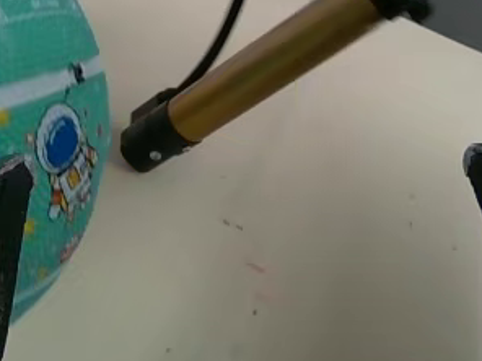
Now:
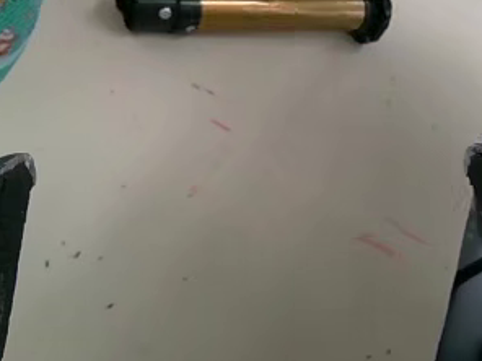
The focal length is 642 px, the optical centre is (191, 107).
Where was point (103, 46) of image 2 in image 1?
[131, 183]
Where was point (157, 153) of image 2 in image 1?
[198, 310]
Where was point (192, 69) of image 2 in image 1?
[220, 202]
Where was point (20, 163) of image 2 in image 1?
on the gripper
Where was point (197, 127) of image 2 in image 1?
[233, 273]
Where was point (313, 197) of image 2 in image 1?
[354, 346]
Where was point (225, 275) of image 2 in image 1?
out of view
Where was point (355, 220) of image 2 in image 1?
out of view
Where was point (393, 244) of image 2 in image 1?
out of view
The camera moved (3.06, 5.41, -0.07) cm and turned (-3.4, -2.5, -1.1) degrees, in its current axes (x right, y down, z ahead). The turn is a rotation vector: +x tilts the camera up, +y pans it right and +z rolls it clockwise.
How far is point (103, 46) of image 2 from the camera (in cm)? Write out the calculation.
Same point in image 1: (131, 183)
Lens distortion: small
Corrected for the turn = (131, 183) rotated by (3.4, 2.5, 1.1) degrees = (158, 144)
Disparity in y = 144 − 46 = 98 px
Pixels from centre = 144 − 107 = 37 px
Depth = (focal length × move down − pixels from centre × move ahead) ÷ disparity = (642 × 5.41 − 37 × (-0.07)) ÷ 98 = (3473.22 − (-2.59)) ÷ 98 = 3475.81 ÷ 98 = 35.5 cm
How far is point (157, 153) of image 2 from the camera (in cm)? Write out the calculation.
Same point in image 1: (198, 310)
Lens distortion: small
Corrected for the turn = (198, 310) rotated by (3.4, 2.5, 1.1) degrees = (222, 269)
Disparity in y = 269 − 153 = 116 px
Pixels from centre = 269 − 107 = 162 px
Depth = (focal length × move down − pixels from centre × move ahead) ÷ disparity = (642 × 5.41 − 162 × (-0.07)) ÷ 116 = (3473.22 − (-11.34)) ÷ 116 = 3484.56 ÷ 116 = 30.0 cm
